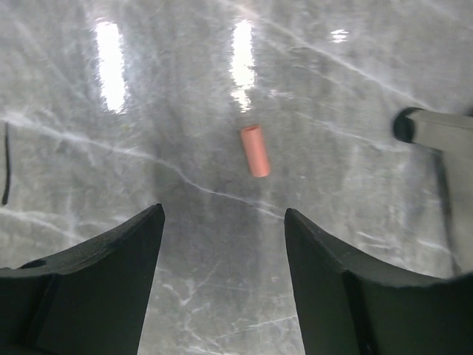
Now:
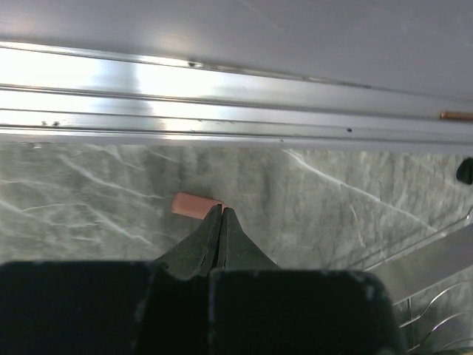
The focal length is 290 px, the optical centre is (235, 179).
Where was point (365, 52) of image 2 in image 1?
out of view
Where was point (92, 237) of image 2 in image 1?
out of view
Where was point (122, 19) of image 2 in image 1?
out of view
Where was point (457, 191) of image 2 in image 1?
out of view
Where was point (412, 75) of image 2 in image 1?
out of view
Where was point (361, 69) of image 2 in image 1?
out of view
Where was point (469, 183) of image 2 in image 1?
out of view
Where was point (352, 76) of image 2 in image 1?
out of view
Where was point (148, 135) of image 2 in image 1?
out of view
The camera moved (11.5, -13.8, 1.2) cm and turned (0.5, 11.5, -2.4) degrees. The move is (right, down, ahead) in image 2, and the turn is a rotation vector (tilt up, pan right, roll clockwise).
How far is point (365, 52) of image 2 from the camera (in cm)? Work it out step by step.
Same point in image 1: out of view, so can't triangulate
Depth by eye ≈ 20.4 cm
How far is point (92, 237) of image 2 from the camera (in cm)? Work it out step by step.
Same point in image 1: out of view, so can't triangulate
Depth by eye ≈ 16.0 cm
